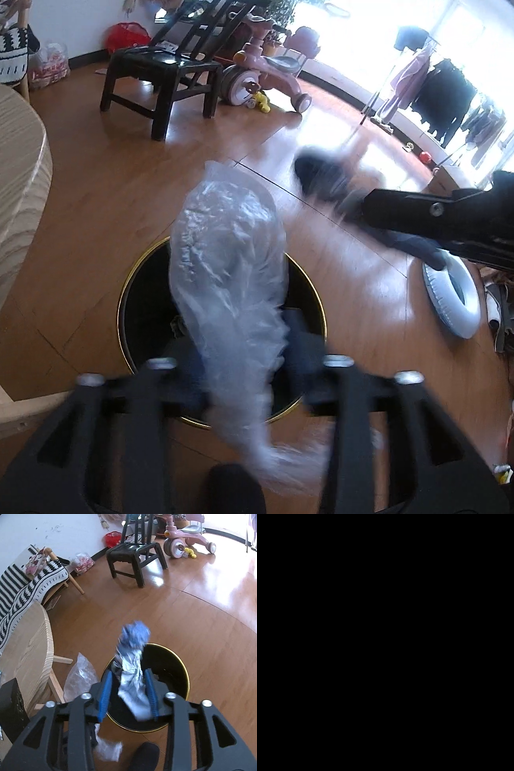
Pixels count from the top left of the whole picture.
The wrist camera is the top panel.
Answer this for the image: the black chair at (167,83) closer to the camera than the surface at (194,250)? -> No
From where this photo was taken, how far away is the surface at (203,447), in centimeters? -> Somewhere near 35.5 cm.
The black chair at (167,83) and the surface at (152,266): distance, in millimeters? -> They're about 707 mm apart.
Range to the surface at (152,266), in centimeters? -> Depth: 27.2 cm.
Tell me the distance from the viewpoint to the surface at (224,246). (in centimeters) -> I'd say 9.9 cm.
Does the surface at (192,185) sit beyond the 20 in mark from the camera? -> Yes
